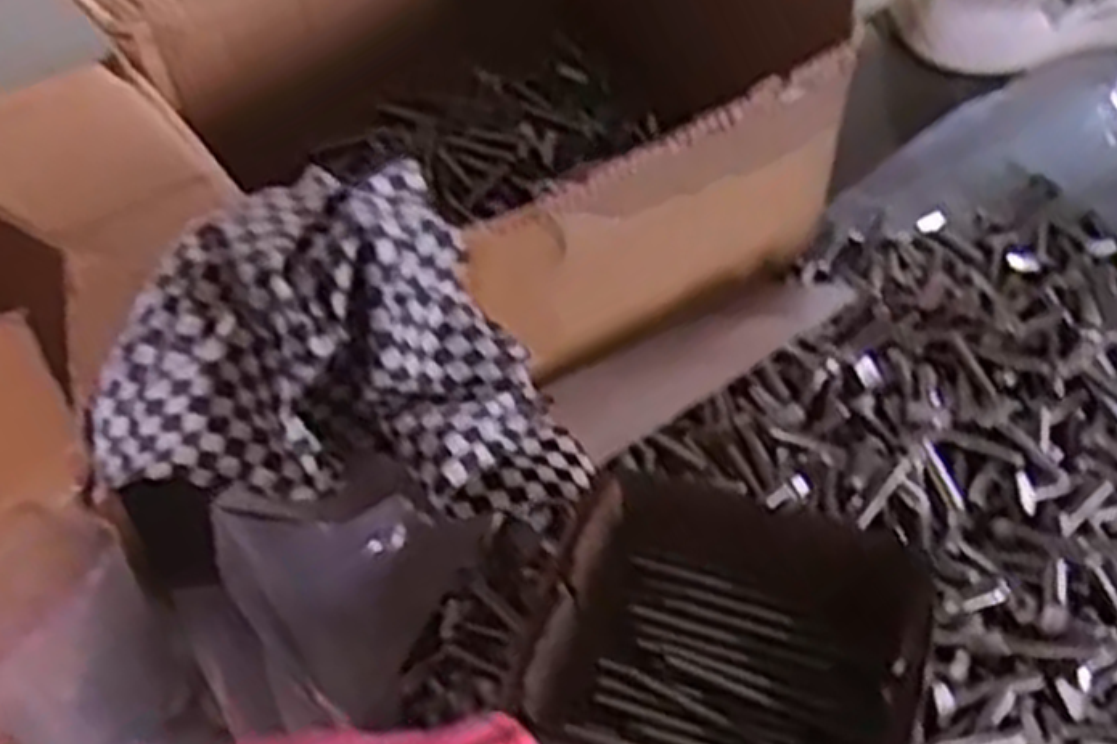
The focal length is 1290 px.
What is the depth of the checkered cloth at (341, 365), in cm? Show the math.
Opposite edges: (90, 456), (590, 460)
Actual size: about 23.1 cm
Size in the image = sqrt((590 - 90)^2 + (460 - 456)^2) = 500 px
Distance from the camera = focal length * actual size / size in the image = 1290 * 23.1 / 500 = 59.6 cm
